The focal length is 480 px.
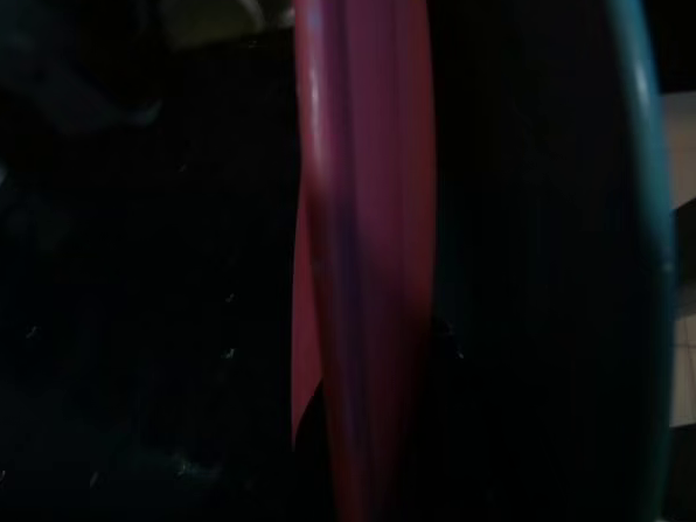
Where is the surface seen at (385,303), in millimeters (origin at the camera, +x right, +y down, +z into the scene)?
(5, 5, 62)

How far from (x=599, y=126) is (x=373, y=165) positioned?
0.029m

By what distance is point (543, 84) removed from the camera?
0.228 ft

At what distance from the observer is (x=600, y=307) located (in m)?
0.062

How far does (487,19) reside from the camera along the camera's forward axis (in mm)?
86

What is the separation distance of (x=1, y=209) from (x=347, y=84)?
1.566ft

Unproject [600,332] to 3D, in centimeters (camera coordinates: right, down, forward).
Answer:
(3.4, 0.9, 6.2)

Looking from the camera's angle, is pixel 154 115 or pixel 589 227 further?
pixel 154 115

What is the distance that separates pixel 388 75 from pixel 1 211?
0.474m

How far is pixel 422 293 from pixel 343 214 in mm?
21

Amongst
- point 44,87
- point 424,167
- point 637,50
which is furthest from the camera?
point 44,87

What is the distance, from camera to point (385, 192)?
0.062 metres

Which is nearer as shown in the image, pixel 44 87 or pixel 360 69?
pixel 360 69

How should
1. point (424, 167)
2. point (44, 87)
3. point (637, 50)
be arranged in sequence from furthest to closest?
point (44, 87), point (424, 167), point (637, 50)

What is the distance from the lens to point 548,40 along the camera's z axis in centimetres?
6.8

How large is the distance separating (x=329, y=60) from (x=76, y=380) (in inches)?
11.29

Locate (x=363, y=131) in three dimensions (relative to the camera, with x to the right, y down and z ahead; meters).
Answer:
(0.002, -0.016, 0.059)

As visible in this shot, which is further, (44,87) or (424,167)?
(44,87)

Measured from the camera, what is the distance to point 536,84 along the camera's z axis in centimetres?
7.1

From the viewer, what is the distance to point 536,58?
71 millimetres

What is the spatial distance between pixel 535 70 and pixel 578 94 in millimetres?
12

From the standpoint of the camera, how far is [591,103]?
0.196ft

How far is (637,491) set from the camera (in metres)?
0.059
